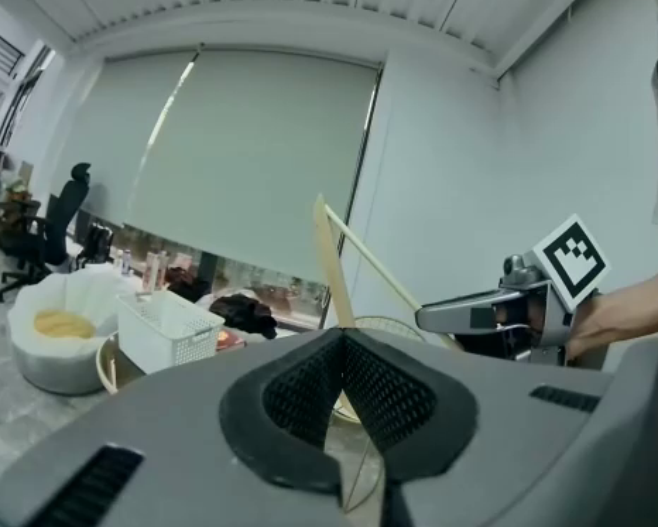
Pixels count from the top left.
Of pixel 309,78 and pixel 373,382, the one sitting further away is pixel 309,78.
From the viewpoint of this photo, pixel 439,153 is 1.1 metres away.
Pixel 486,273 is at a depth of 1.2 metres.
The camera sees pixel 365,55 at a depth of 1.2 metres.
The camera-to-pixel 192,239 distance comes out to 1.4 metres.
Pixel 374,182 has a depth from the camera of 1.2 metres.
